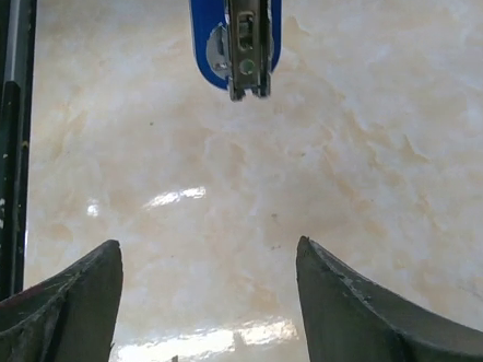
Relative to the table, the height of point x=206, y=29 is seven inches.
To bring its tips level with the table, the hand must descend six inches.
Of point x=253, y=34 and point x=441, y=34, point x=253, y=34 is higher.
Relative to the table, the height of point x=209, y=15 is seven inches.
